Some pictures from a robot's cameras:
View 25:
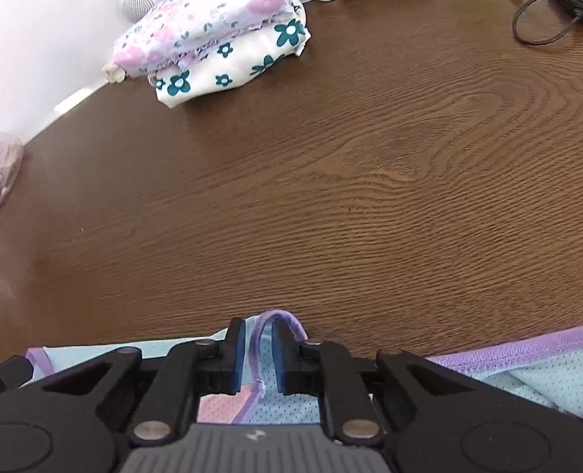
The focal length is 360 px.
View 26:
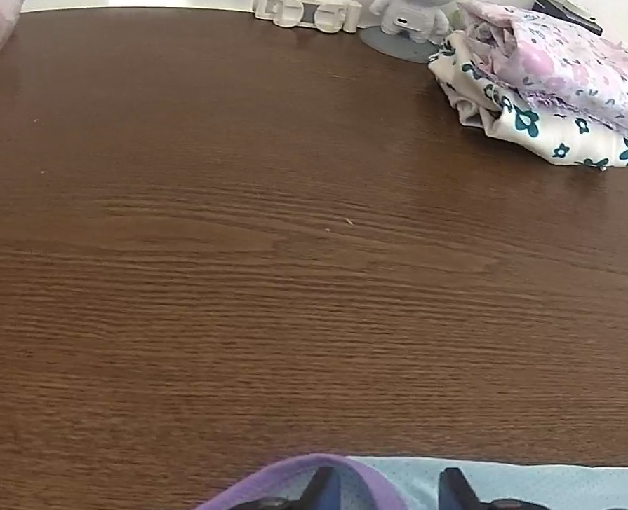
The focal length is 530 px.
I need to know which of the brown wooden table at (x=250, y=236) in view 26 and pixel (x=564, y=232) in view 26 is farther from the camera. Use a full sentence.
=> Depth comparison of the brown wooden table at (x=250, y=236) in view 26 and pixel (x=564, y=232) in view 26: the farther is pixel (x=564, y=232) in view 26.
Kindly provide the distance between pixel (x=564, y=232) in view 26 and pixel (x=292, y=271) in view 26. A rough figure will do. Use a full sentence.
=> A straight line from pixel (x=564, y=232) in view 26 to pixel (x=292, y=271) in view 26 would be 19cm long.
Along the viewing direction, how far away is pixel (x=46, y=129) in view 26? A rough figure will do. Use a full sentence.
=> The distance from the camera to pixel (x=46, y=129) in view 26 is 30cm.
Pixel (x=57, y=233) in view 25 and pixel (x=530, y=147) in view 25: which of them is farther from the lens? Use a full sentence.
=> Measured from the camera, the farther of pixel (x=57, y=233) in view 25 and pixel (x=530, y=147) in view 25 is pixel (x=57, y=233) in view 25.
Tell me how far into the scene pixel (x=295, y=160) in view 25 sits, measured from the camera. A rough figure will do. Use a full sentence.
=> Relative to the camera, pixel (x=295, y=160) in view 25 sits at a depth of 24cm.
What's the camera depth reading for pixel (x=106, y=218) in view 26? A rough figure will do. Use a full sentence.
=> Seen from the camera, pixel (x=106, y=218) in view 26 lies at a depth of 25cm.
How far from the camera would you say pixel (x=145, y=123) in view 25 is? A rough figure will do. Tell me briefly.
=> Pixel (x=145, y=123) in view 25 sits 35cm from the camera.
